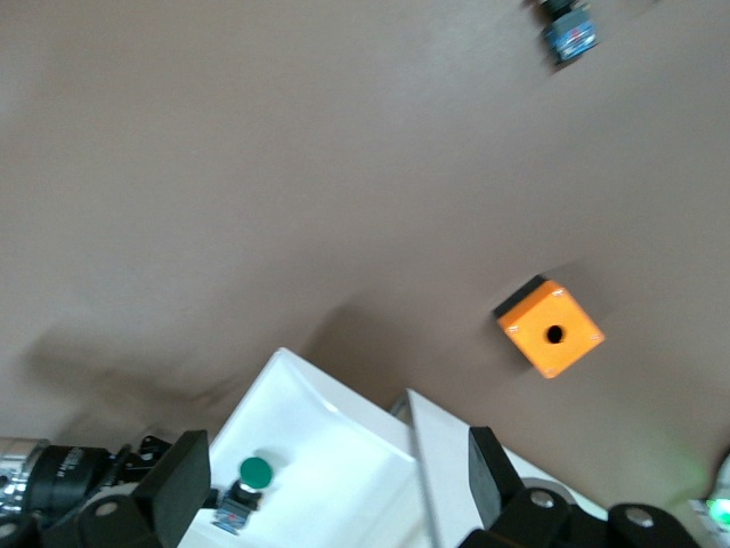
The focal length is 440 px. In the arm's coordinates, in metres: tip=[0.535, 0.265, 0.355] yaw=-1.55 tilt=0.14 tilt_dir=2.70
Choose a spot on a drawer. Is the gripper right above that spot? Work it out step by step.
Drawer: at (330, 458)
Where the gripper would land: (373, 254)
Offset right in the image ≈ -0.048 m
Offset up in the image ≈ -0.220 m
Image right, in the arm's axes = (cos(yaw), sin(yaw)) = (cos(-1.55), sin(-1.55)) = (0.021, -1.000)
Image up, in the arm's axes = (-sin(yaw), cos(yaw)) = (1.000, 0.021)
Move = offset right × image right + offset up × image up = -0.048 × (0.021, -1.000) + (-0.220) × (1.000, 0.021) = (-0.221, 0.043) m
Target = tip + move = (0.535, 0.265) + (-0.221, 0.043) = (0.314, 0.308) m
Distance to move = √((-0.221)² + 0.043²) = 0.225 m
Lined up (within 0.02 m)? 0.225 ≥ 0.02, so no
